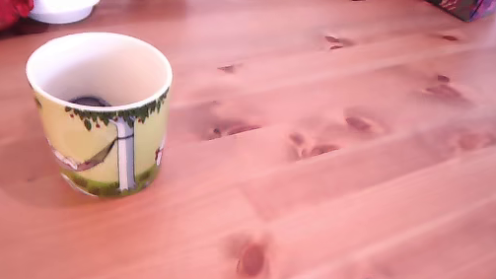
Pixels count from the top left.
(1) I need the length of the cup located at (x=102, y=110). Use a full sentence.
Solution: In real life, the cup located at (x=102, y=110) is about 10.8 cm long.
